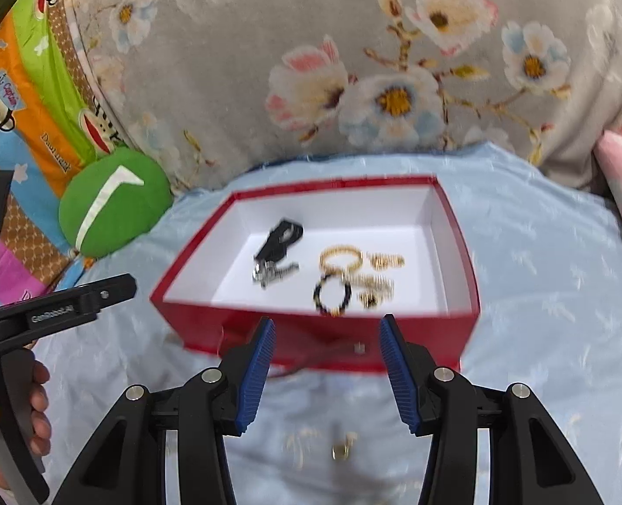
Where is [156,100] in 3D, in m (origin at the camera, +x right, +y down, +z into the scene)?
(-0.378, -0.366, 0.499)

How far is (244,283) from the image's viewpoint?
38.8 centimetres

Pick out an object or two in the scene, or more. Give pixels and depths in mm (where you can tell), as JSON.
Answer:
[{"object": "gold bracelet", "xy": [340, 259]}, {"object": "light blue bedspread", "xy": [543, 312], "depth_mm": 228}, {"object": "red box", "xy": [317, 335], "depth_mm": 217}, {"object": "dark beaded bracelet", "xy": [332, 297]}]

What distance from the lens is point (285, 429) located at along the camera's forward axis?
0.211m

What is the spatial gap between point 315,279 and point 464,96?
445 mm

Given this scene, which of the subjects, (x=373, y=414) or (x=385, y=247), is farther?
(x=385, y=247)

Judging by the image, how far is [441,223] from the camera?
317 millimetres

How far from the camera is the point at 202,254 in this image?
0.360m

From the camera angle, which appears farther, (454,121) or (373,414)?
(454,121)

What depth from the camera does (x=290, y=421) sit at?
0.217 meters

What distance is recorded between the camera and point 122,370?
0.951 feet

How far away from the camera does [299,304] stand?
0.332 m

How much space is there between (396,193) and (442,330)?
24.2cm

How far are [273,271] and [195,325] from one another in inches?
5.71

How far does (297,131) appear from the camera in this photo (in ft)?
1.772

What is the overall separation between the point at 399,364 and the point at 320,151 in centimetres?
55.9

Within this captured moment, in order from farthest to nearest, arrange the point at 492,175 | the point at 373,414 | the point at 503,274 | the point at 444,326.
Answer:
the point at 492,175, the point at 503,274, the point at 373,414, the point at 444,326

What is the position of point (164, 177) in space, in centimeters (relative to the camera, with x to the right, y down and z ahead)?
(-42.9, -21.8, 68.2)
